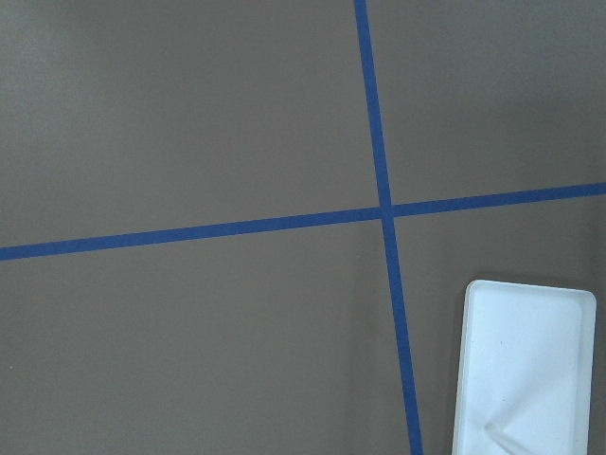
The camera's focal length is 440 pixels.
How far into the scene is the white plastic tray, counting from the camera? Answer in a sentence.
I'd estimate 0.359 m.
